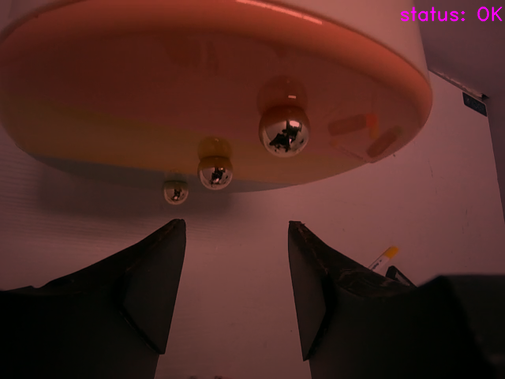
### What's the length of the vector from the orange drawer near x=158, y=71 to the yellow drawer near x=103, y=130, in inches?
My estimate is 2.4 inches.

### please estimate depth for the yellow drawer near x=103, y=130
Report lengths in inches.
Around 5.9 inches.

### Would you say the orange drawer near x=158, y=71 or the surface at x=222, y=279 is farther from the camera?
Looks like the surface at x=222, y=279.

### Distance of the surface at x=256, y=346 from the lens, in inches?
Approximately 13.3 inches.

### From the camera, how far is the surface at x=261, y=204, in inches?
Roughly 14.8 inches from the viewpoint.

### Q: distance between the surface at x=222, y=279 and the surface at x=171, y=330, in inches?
Around 2.8 inches.

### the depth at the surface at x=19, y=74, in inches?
The surface at x=19, y=74 sits about 4.1 inches away.

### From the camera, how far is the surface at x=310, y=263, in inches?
Close to 3.7 inches.

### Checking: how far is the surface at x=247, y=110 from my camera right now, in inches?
Roughly 5.3 inches.

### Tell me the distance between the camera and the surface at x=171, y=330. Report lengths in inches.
11.7 inches.

